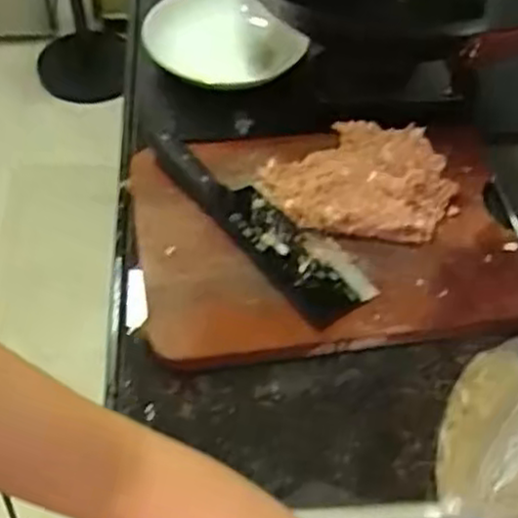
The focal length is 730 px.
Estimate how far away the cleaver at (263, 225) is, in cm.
72.2
